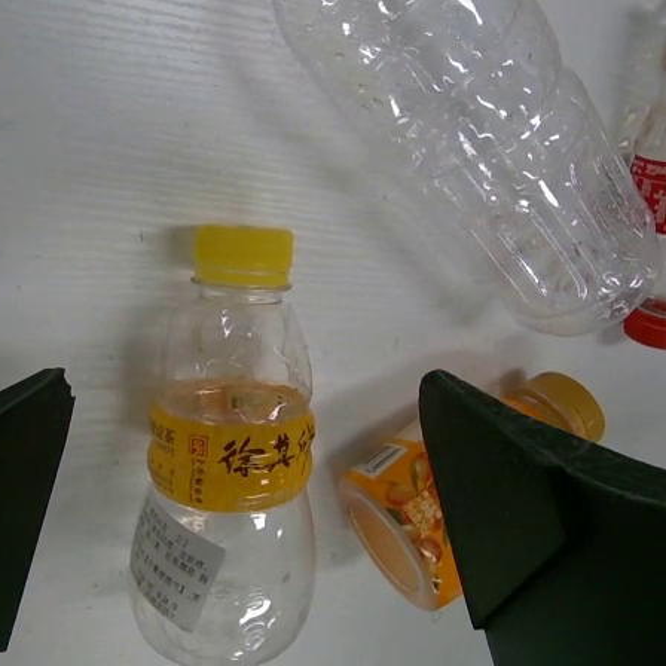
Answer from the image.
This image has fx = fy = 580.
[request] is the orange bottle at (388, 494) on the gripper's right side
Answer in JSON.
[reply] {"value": true}
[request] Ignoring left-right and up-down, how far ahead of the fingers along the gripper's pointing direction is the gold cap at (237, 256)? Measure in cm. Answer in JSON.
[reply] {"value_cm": 5}
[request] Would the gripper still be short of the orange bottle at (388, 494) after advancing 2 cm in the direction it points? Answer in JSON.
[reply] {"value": false}
